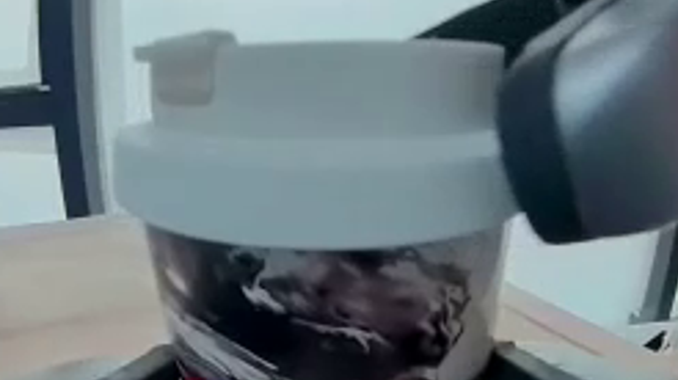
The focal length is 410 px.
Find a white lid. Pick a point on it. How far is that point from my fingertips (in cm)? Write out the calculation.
Where the fingertips would meet: pixel (353, 340), depth ~ 11.0 cm
White lid: pixel (356, 144), depth ~ 5.1 cm
Ahead = object depth - fingertip depth = 5.1 - 11.0 = -5.9 cm
Right of the fingertips ~ -0.4 cm
Down from the fingertips ~ -5.4 cm
Distance = sqrt(ahead**2 + right**2 + down**2) = sqrt((-5.9)**2 + (-0.4)**2 + (-5.4)**2) = 8.0 cm
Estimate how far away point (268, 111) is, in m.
0.052
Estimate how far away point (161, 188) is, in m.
0.056
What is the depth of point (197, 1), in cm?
97.1
